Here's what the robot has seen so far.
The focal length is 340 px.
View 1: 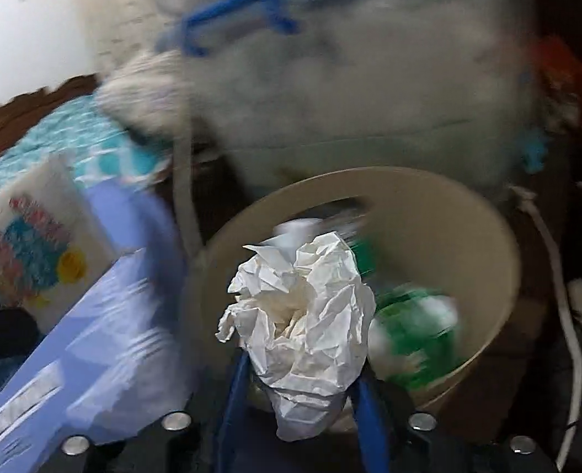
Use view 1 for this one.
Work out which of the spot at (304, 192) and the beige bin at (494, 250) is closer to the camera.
the beige bin at (494, 250)

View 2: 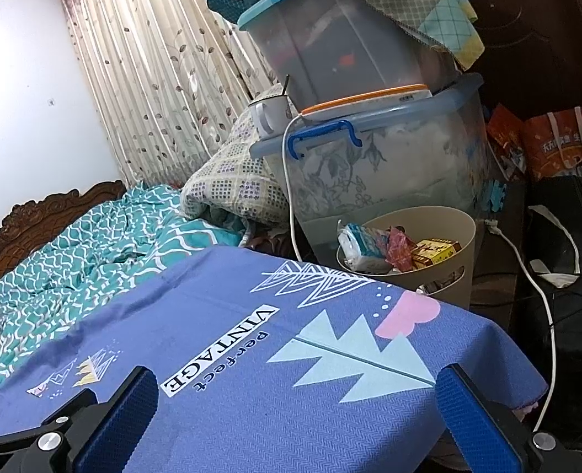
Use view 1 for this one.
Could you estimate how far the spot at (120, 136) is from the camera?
68.3 centimetres

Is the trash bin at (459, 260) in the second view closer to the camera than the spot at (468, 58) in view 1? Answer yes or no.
no

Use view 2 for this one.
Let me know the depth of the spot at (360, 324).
31.8 centimetres

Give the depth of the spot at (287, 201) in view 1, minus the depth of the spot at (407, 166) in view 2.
-26.2 centimetres

